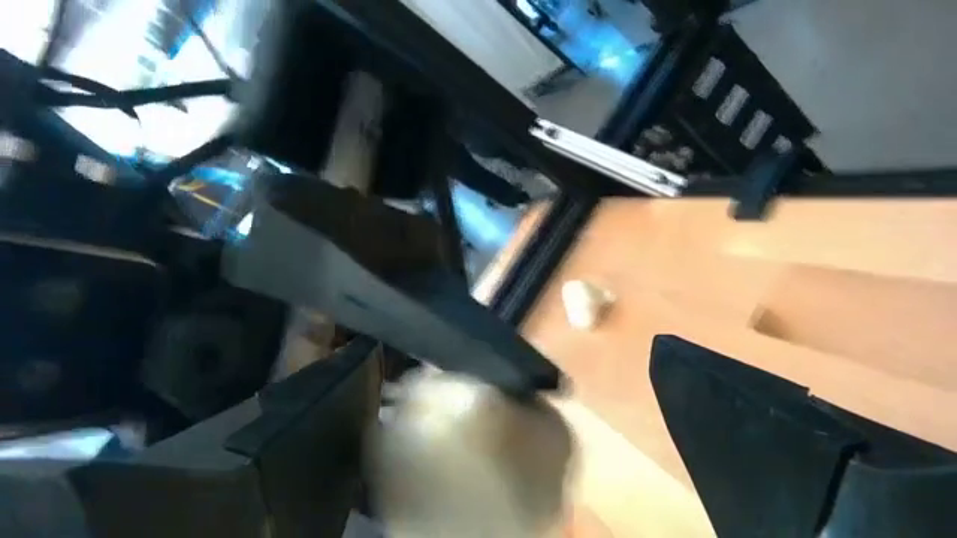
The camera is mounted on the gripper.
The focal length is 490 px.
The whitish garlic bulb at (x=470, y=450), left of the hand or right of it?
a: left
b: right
a
